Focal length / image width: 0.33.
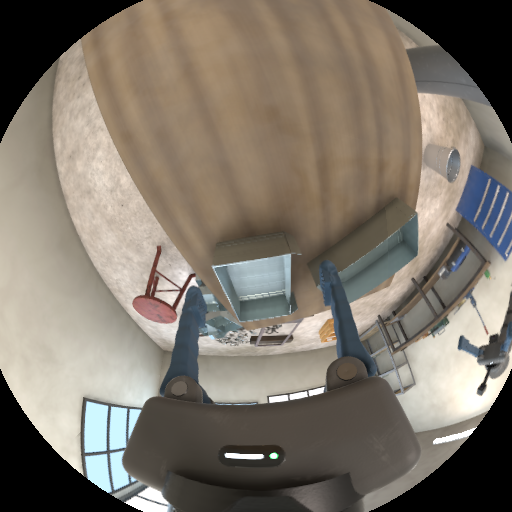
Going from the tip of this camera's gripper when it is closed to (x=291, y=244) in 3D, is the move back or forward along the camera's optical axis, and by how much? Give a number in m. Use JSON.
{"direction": "forward", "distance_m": 0.020}

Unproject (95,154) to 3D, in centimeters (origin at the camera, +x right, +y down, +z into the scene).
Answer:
(-99.5, -62.9, 56.0)

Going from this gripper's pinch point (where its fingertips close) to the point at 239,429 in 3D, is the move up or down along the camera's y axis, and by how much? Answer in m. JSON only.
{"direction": "down", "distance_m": 0.021}

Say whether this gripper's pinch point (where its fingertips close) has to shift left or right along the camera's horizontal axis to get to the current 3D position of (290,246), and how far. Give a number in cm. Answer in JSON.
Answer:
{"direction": "right", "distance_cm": 3.5}

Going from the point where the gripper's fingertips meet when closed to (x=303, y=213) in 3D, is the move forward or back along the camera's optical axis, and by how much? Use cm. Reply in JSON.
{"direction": "forward", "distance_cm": 2.4}

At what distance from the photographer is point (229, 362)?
270.8 centimetres

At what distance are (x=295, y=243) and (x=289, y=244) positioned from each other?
1.3cm

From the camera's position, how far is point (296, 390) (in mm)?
2346

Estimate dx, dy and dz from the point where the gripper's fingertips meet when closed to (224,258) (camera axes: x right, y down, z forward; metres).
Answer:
(-0.041, -0.030, 0.016)

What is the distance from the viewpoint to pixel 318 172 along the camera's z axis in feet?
0.54

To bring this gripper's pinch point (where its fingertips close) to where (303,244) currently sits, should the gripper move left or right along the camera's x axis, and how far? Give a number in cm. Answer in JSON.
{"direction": "right", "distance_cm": 6.2}

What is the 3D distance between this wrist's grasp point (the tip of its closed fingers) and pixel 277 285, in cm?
11.5

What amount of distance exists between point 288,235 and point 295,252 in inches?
1.32

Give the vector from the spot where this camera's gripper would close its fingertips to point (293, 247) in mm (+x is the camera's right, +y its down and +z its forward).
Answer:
(38, -42, 16)

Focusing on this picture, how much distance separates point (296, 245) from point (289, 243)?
11 mm

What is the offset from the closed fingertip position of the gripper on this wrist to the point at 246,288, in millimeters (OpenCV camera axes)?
(-21, 22, 107)

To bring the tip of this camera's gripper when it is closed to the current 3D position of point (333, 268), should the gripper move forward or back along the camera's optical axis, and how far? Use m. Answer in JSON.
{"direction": "back", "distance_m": 0.026}

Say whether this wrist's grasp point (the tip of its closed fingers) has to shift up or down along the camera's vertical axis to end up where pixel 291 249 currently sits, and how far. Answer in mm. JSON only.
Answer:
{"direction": "up", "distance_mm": 40}

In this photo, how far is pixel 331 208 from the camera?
0.19 meters

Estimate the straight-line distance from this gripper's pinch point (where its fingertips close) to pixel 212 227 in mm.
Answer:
93
